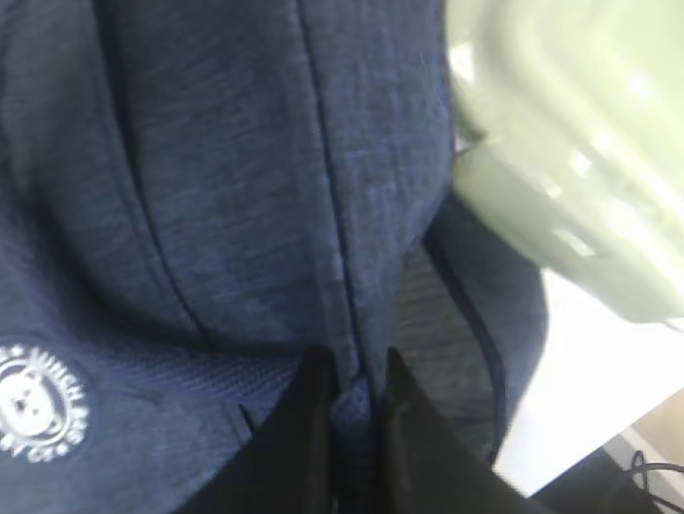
The surface at [562, 402] and the surface at [303, 498]: which one is nearer to the camera? Format: JSON
Answer:
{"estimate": "surface at [303, 498]"}
Between the surface at [683, 442] and the surface at [267, 470], what's closest to the camera? Format: JSON
Answer:
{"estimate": "surface at [267, 470]"}
Could you work out the distance between the surface at [683, 442] and the surface at [562, 402], in metres? No need to be exact. Format: JSON
Answer:
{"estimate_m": 0.99}
the surface at [234, 478] or the surface at [567, 344] nearer to camera
Format: JSON
Answer:
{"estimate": "surface at [234, 478]"}
Work out how far the surface at [567, 344] is from the surface at [234, 478]. [metres] No need to be exact. Format: JSON
Answer:
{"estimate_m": 0.32}
How far is the surface at [459, 477] located from the surface at [303, 498], in metres? No need to be exact. Format: JSON
Answer:
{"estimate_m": 0.02}
What's the range from the camera to the surface at [459, 477], in metres? No need to be exact. Format: JSON
Answer:
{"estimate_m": 0.07}
